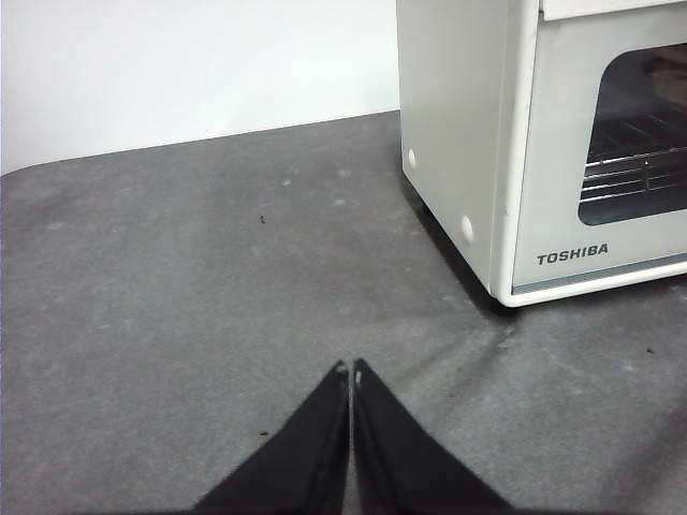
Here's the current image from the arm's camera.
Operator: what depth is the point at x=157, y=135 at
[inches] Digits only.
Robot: 26.7
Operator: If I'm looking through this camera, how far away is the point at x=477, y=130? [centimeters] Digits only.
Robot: 26.0
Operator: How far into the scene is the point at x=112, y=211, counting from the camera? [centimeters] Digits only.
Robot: 51.7
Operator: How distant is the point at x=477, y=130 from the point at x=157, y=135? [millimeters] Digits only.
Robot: 547
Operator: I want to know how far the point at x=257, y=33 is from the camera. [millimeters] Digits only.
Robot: 635
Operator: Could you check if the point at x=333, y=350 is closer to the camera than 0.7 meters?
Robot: Yes.
